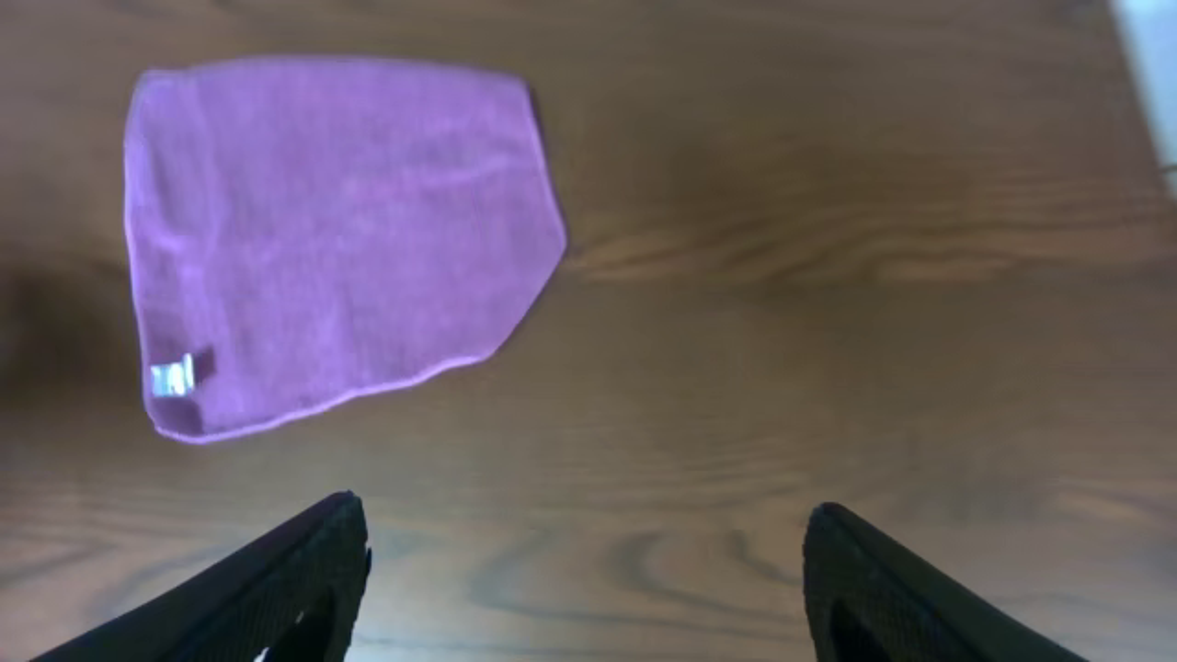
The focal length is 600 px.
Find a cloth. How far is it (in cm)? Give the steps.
Position in the image: (344, 228)
Edges: (131, 262), (558, 212)
Apparent size = √((558 - 131)² + (262 - 212)²) = 430 px
Real size ≈ 30.9 cm
Depth = focal length · real size / apparent size = 600 · 30.9 / 430 = 43.1 cm
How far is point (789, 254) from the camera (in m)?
0.46
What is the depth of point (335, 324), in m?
0.42
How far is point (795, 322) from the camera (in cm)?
44.2
